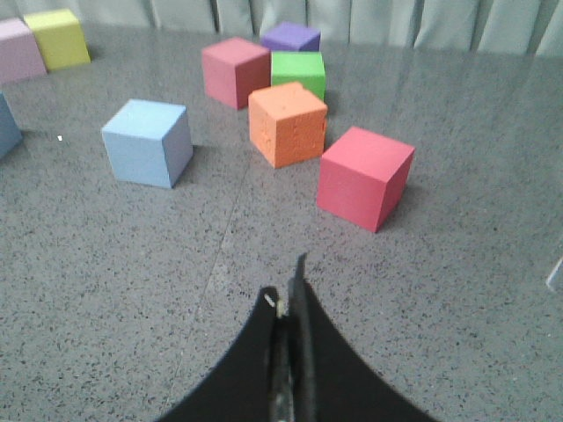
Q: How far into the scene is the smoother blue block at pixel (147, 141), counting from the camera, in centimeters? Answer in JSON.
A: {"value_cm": 39.3}
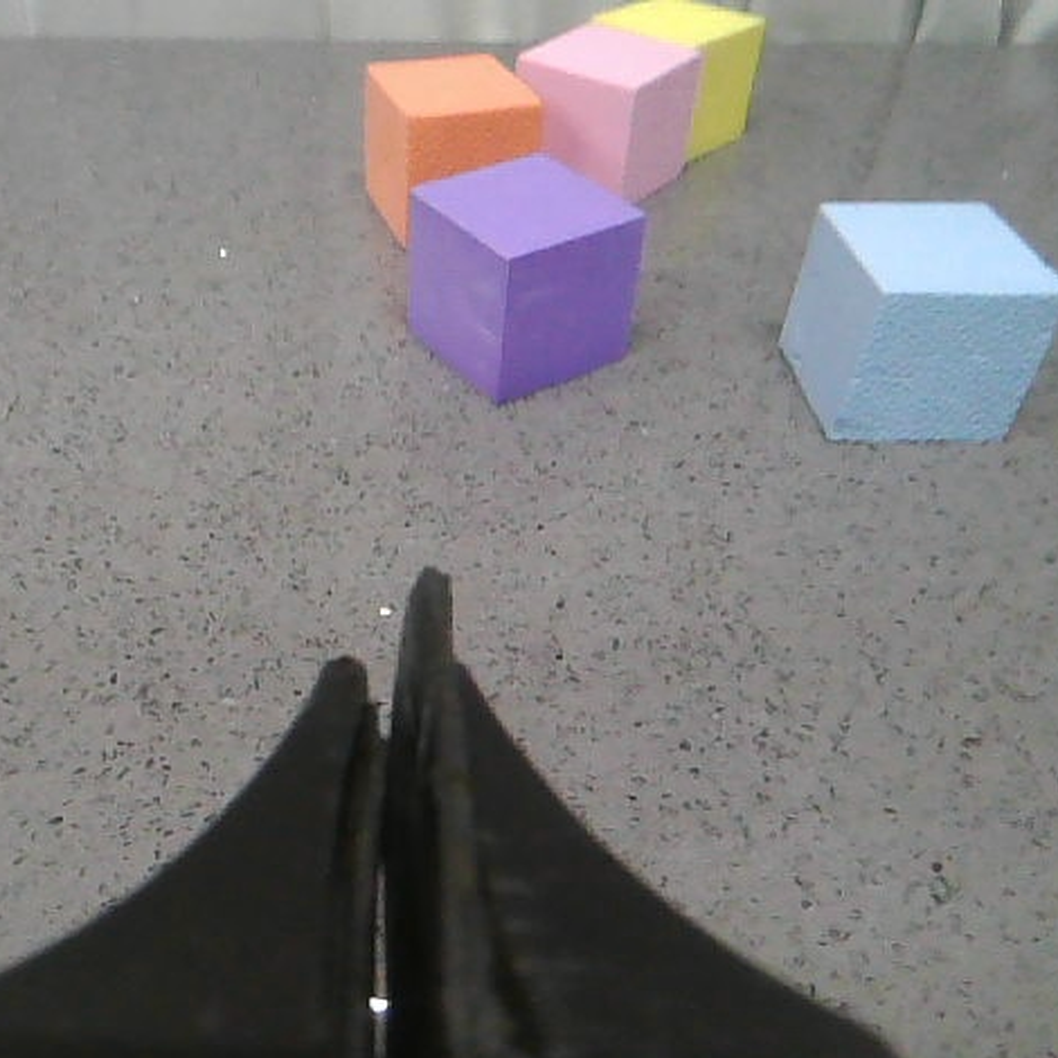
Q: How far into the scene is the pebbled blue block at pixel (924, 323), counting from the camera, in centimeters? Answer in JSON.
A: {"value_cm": 34.4}
